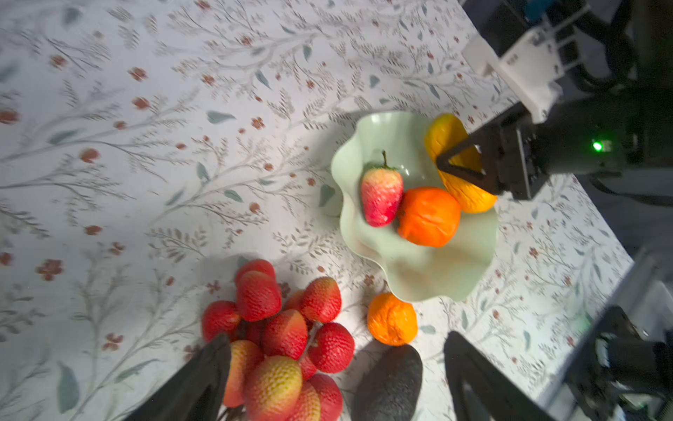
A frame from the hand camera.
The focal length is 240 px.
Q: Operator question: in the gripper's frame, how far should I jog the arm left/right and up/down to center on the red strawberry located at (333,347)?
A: Move 0.1 centimetres left and 9.0 centimetres down.
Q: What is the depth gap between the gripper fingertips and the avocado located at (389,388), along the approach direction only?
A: The avocado located at (389,388): 6.3 centimetres.
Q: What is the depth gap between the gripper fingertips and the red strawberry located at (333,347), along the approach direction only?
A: The red strawberry located at (333,347): 6.3 centimetres.
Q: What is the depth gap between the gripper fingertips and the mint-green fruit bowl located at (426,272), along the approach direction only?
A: The mint-green fruit bowl located at (426,272): 16.3 centimetres.
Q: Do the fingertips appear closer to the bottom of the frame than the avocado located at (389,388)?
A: No.
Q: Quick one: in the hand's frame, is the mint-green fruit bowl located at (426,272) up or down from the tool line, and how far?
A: It's 10.5 centimetres down in the gripper's frame.
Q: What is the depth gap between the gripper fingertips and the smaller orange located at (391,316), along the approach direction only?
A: The smaller orange located at (391,316): 10.6 centimetres.
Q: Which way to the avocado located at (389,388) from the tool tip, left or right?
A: Right, I think.
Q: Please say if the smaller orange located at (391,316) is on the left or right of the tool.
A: From what I can see, right.
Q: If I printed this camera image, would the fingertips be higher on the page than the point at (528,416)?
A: Yes.
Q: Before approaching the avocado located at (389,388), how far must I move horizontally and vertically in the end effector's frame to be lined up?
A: Move 5.0 centimetres right and 14.5 centimetres down.
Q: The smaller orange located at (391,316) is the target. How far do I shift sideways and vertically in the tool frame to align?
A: Move 5.7 centimetres right and 10.8 centimetres down.
